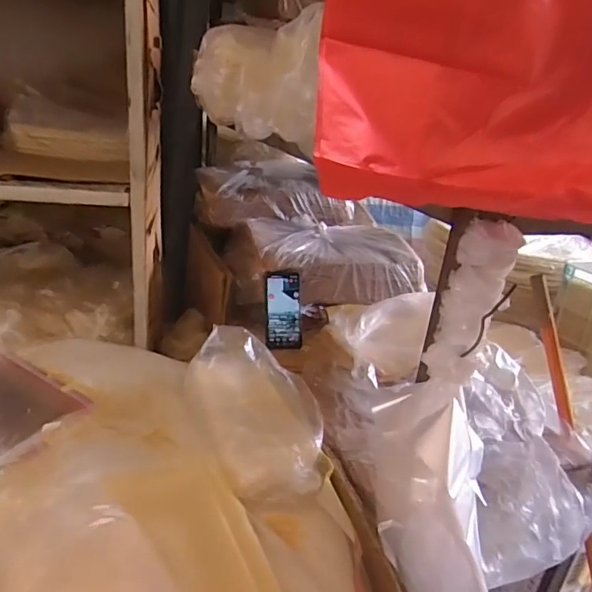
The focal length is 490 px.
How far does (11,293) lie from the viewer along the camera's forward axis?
105.6 cm

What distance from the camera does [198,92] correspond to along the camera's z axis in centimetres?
81.0

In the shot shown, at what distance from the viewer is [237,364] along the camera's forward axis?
816mm

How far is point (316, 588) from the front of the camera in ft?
1.872

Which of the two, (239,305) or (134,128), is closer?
(134,128)

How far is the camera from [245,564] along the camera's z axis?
1.833 ft

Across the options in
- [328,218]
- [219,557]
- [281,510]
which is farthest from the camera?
[328,218]

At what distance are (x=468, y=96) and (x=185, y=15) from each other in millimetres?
1313

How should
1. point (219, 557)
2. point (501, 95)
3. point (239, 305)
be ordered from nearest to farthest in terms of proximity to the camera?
point (501, 95) < point (219, 557) < point (239, 305)

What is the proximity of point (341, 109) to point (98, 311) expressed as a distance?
82.9 centimetres

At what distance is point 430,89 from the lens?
0.351 m

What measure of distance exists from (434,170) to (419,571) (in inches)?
16.54

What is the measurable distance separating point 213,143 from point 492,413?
1217 millimetres

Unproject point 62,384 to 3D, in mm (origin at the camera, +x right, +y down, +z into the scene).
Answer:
(-416, 157, 875)

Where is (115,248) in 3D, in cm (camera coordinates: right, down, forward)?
(-51.3, -13.4, 139.3)

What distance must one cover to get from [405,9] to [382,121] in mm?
75

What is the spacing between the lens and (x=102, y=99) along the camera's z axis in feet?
3.732

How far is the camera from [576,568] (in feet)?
3.715

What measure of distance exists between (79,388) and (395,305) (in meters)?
0.621

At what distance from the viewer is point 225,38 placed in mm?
764

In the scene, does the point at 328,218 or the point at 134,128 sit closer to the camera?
the point at 134,128

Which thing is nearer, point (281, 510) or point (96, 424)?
point (281, 510)

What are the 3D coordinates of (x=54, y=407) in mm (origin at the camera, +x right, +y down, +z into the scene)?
(-402, 186, 816)
